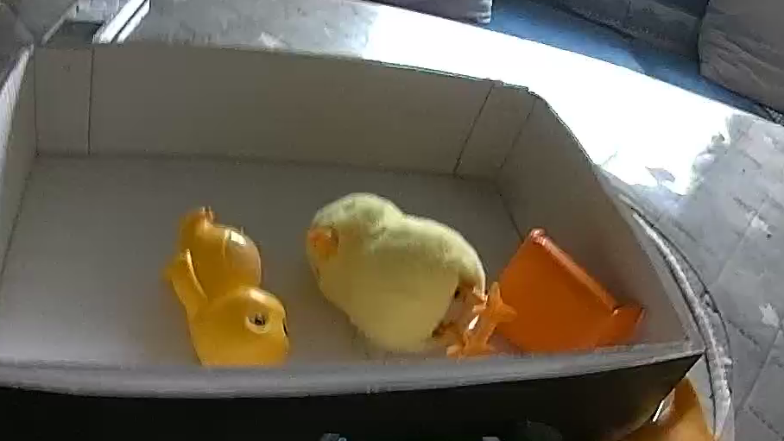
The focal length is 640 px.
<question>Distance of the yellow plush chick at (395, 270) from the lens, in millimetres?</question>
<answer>243 mm</answer>
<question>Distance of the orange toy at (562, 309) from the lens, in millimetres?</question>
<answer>270 mm</answer>
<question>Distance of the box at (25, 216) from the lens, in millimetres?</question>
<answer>264 mm</answer>
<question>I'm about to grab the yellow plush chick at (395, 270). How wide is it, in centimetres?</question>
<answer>5.0 cm</answer>
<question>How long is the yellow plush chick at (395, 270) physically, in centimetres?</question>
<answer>7.1 cm</answer>
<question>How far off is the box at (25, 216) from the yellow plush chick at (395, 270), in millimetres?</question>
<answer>181 mm</answer>
